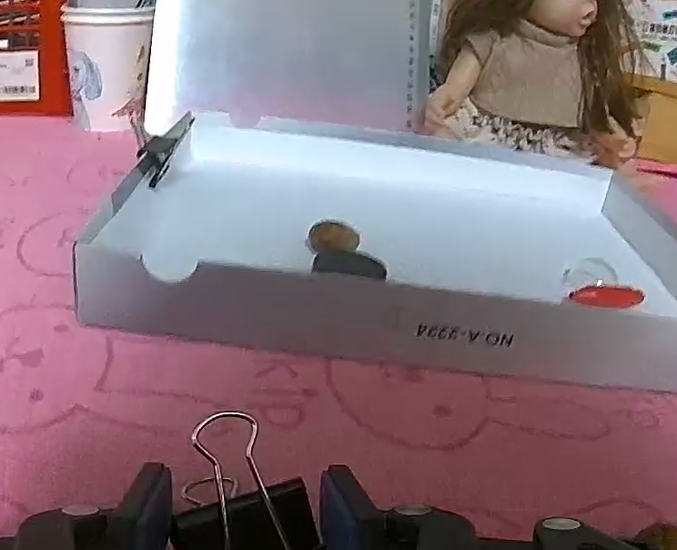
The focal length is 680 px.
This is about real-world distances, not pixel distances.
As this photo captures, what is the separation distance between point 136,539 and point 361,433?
0.440 ft

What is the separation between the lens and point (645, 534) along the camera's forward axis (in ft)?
0.57

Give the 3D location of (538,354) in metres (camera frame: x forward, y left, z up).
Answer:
(0.255, -0.078, -0.030)

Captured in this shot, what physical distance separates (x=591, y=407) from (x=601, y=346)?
2.4cm

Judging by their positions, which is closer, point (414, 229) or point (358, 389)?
point (358, 389)

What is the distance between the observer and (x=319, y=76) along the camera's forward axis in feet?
1.73

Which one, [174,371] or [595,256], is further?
[595,256]

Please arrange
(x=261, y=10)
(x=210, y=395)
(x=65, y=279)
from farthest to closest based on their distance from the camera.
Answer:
(x=261, y=10), (x=65, y=279), (x=210, y=395)

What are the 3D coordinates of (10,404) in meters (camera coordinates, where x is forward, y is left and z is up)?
(0.204, 0.108, -0.043)

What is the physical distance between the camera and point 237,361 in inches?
9.70

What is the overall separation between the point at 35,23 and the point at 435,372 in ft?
1.51

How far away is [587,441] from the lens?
23.2 cm

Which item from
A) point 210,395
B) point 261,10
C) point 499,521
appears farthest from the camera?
point 261,10

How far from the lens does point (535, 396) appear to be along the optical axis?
0.823 ft

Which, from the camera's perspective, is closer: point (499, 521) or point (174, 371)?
point (499, 521)

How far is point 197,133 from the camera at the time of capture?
44.3 centimetres

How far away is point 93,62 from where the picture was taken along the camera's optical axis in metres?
0.48

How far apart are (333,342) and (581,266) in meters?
0.18

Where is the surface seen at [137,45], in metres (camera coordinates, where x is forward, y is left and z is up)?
(0.484, 0.149, 0.178)

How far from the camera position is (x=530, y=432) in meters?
0.23

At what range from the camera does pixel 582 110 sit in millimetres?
538

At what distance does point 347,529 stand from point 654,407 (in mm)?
199

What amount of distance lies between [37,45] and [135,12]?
0.11 m
